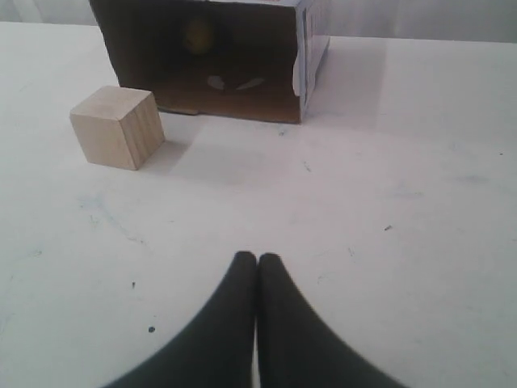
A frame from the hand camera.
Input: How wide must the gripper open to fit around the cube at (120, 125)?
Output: 8.5 centimeters
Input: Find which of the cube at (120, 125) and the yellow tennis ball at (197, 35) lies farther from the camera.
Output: the yellow tennis ball
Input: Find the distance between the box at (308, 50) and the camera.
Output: 45.6 centimeters
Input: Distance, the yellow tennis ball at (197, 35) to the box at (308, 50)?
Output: 23.0 centimeters
